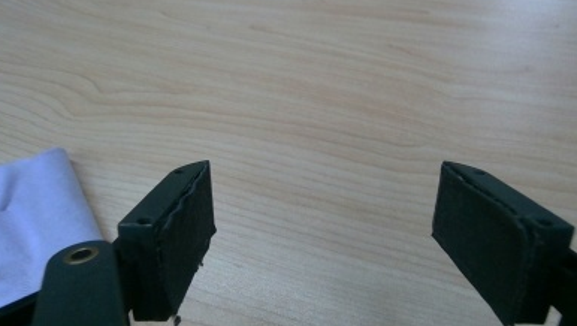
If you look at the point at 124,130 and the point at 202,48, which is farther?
the point at 202,48

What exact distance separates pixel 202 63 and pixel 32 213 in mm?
144

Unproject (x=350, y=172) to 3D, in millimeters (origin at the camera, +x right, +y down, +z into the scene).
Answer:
(34, 5, 177)

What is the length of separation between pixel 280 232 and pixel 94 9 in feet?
0.973

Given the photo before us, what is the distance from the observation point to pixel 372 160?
0.181m

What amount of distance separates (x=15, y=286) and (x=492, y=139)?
0.253 metres

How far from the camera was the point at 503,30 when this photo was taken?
24.7cm

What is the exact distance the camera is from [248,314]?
13.7 cm

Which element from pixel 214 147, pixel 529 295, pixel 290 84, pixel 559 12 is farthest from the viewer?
pixel 559 12

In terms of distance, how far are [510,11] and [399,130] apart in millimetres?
174

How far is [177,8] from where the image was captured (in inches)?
11.85

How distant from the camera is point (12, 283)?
0.150 meters

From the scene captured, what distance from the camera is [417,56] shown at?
23.4 cm

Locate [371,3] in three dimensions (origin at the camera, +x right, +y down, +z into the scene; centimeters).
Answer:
(7.3, -14.1, 28.3)

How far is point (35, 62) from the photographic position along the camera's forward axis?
26.3 cm

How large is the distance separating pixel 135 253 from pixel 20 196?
0.157m

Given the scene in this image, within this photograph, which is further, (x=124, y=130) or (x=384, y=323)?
(x=124, y=130)

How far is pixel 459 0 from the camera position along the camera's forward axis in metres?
0.277

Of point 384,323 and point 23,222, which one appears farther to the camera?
point 23,222

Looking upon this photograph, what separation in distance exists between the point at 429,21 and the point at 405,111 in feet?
0.360

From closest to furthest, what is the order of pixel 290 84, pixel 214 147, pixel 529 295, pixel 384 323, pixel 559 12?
1. pixel 529 295
2. pixel 384 323
3. pixel 214 147
4. pixel 290 84
5. pixel 559 12

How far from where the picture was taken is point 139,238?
0.064 metres

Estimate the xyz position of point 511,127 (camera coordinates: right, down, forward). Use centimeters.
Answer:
(13.2, -2.1, 18.8)
